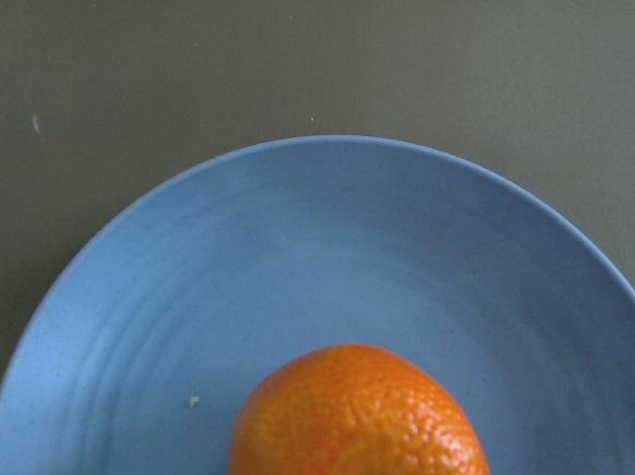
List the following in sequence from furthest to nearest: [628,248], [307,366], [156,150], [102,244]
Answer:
[156,150]
[628,248]
[102,244]
[307,366]

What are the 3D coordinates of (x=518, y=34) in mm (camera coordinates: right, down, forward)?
(91, -92, 229)

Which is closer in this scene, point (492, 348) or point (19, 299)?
point (492, 348)

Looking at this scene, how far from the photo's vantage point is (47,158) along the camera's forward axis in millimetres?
224

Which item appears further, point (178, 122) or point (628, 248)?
point (178, 122)

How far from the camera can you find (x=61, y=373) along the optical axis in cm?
17.9

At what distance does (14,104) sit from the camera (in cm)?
23.2

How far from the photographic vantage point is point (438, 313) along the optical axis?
19.3 centimetres

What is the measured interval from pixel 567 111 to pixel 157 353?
0.645 feet

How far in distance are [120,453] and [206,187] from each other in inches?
4.01

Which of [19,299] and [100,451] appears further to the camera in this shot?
[19,299]

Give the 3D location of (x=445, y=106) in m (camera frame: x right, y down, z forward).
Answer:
(0.056, -0.058, 0.221)

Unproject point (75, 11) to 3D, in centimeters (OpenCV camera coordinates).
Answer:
(-11.9, -11.2, 24.4)

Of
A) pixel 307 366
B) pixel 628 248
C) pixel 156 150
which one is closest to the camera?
pixel 307 366

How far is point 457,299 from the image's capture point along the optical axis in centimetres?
19.3

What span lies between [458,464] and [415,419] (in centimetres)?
1.4

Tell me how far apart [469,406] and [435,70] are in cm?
14.3

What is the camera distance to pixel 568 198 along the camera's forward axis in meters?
0.208

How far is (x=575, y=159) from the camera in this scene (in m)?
0.212

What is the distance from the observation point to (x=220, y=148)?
0.221m

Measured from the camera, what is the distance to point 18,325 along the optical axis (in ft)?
0.673

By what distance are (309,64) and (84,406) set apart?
0.169 m
